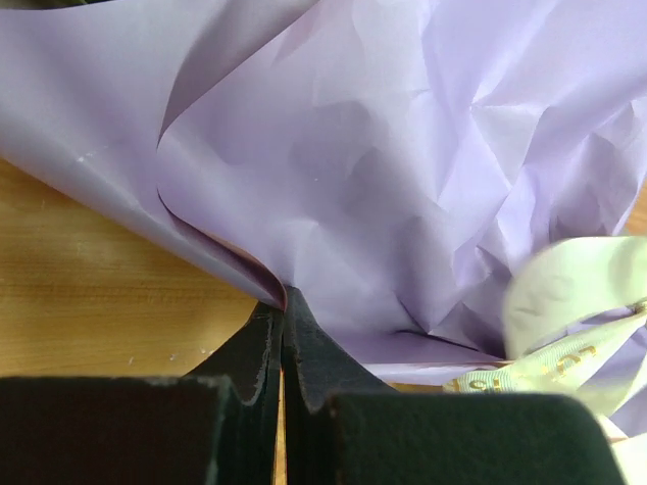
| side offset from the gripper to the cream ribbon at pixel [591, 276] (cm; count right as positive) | 11.8 |
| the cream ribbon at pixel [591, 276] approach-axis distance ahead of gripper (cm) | 1.5 |
